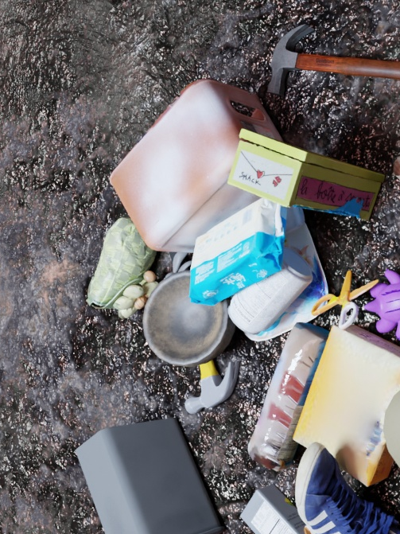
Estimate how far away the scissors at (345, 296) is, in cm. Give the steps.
Edge pixels: (373, 280), (344, 329)
True size across the view: about 8.5 cm
Apparent size = sqrt((373 - 344)^2 + (329 - 280)^2) = 57 px
Focal length: about 730 px
Distance = focal length * true size / apparent size = 730 * 8.5 / 57 = 108.9 cm
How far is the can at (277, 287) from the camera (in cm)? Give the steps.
Edge pixels: (236, 326), (307, 260)
True size across the view: about 15.2 cm
Apparent size = sqrt((307 - 236)^2 + (326 - 260)^2) = 97 px
Distance = focal length * true size / apparent size = 730 * 15.2 / 97 = 114.4 cm
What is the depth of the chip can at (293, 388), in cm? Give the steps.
Edge pixels: (315, 326), (265, 467)
True size across the view: about 23.6 cm
Apparent size = sqrt((315 - 265)^2 + (467 - 326)^2) = 150 px
Distance = focal length * true size / apparent size = 730 * 23.6 / 150 = 114.9 cm
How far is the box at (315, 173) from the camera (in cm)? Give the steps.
Edge pixels: (234, 158), (374, 204)
True size across the view: about 21.3 cm
Apparent size = sqrt((374 - 234)^2 + (204 - 158)^2) = 147 px
Distance = focal length * true size / apparent size = 730 * 21.3 / 147 = 105.8 cm
